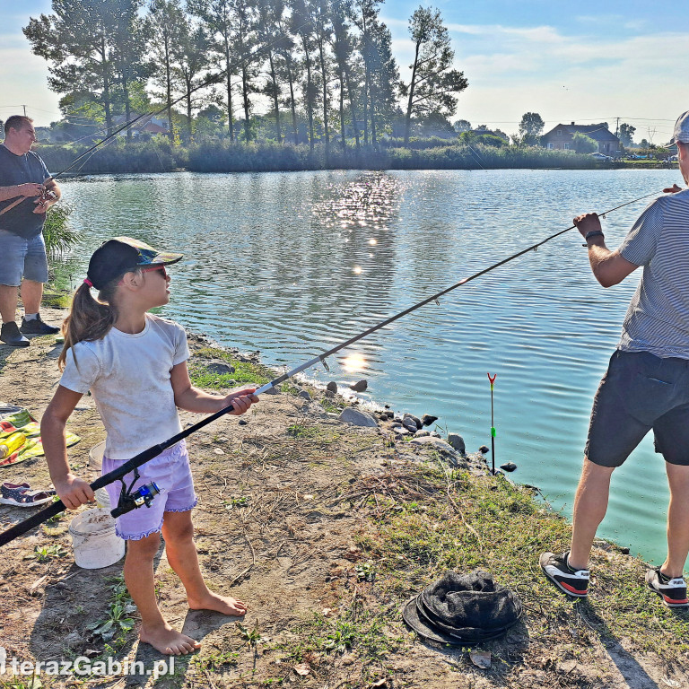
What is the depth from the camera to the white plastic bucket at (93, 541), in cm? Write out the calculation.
Edges: (95, 508), (95, 569)
Actual size parallel to the image plane ≈ 33.2 cm
Size in the image = 569 - 508 = 61 px
Focal length ≈ 620 px
Distance = focal length · actual size / size in the image = 620 · 33.2 / 61 = 337.4 cm
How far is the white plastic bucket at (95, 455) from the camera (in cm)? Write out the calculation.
Edges: (101, 440), (96, 470)
Actual size parallel to the image plane ≈ 17.7 cm
Size in the image = √((101 - 96)² + (470 - 440)²) = 30 px
Distance = focal length · actual size / size in the image = 620 · 17.7 / 30 = 365.8 cm
